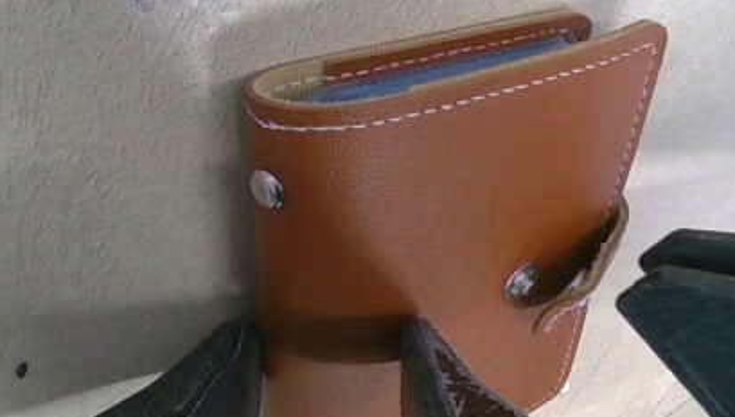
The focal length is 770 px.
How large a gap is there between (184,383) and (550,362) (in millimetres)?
104

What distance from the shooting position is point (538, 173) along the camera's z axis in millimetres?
139

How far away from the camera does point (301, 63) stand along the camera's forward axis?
0.122 meters

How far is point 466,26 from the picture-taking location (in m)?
0.135

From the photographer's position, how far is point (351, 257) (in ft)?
0.422

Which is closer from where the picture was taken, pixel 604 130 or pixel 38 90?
pixel 38 90

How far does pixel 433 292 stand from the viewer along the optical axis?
144 mm

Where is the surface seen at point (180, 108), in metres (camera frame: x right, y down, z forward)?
(-0.028, -0.015, 0.116)

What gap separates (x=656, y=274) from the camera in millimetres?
143

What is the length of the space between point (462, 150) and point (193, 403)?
58 millimetres

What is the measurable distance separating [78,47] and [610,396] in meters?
0.226

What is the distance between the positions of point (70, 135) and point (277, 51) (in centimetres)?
3.3

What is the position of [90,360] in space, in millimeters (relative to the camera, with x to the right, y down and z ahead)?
(-48, 26, 134)

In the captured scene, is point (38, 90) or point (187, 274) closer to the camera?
point (38, 90)

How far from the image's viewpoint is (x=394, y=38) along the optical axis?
0.130 m

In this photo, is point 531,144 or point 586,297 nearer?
point 531,144

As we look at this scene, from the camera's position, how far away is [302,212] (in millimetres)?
121

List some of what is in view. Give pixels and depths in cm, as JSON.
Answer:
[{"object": "card holder", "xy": [439, 162], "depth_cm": 12.5}]
